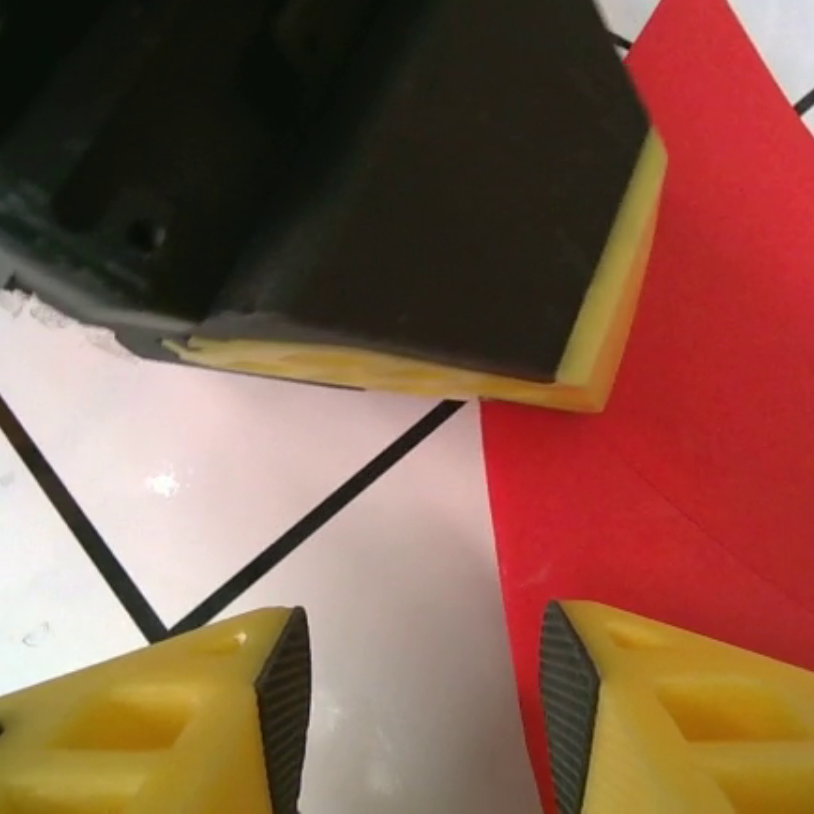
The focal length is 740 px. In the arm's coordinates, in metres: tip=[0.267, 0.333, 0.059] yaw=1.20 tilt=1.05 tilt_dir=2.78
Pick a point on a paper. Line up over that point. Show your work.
Paper: pixel (751, 346)
Where the gripper would land: (434, 708)
Gap right in the picture ≈ 0.074 m
Gap up in the picture ≈ 0.074 m
Picture right, in the arm's axes = (cos(yaw), sin(yaw)) = (cos(1.20), sin(1.20)) = (0.362, 0.932)
Picture up, in the arm's axes = (-sin(yaw), cos(yaw)) = (-0.932, 0.362)
Move = gap right * picture right + gap up * picture up = 0.074 * (0.362, 0.932) + 0.074 * (-0.932, 0.362) = (-0.042, 0.096) m
Goal = tip + move = (0.267, 0.333) + (-0.042, 0.096) = (0.225, 0.429) m
Length of the move = sqrt((-0.042)^2 + 0.096^2) = 0.105 m
Already lined up (within 0.02 m)? 0.105 >= 0.02, so no
